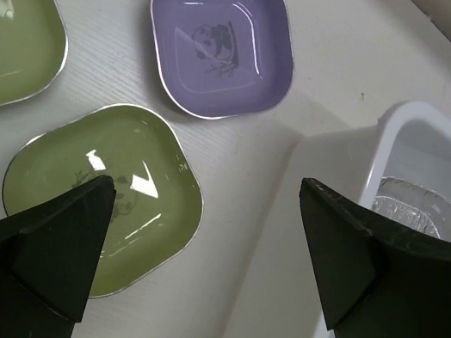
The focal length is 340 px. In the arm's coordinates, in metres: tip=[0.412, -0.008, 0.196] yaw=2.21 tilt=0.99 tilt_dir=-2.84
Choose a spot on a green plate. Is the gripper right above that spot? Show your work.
Green plate: at (125, 143)
Spot straight below the gripper: (123, 169)
Offset right in the picture ≈ 0.000 m
Offset up in the picture ≈ 0.024 m
Picture right, in the arm's axes = (cos(yaw), sin(yaw)) = (cos(2.21), sin(2.21)) = (-0.597, 0.803)
Picture up, in the arm's axes = (-sin(yaw), cos(yaw)) = (-0.803, -0.597)
Move = offset right · picture right + offset up · picture up = 0.000 · (-0.597, 0.803) + 0.024 · (-0.803, -0.597) = (-0.019, -0.014) m
New position = tip + move = (0.412, -0.008) + (-0.019, -0.014) = (0.393, -0.022) m
Length of the move = √((-0.019)² + (-0.014)²) = 0.024 m
Lined up (within 0.02 m)? 0.024 ≥ 0.02, so no
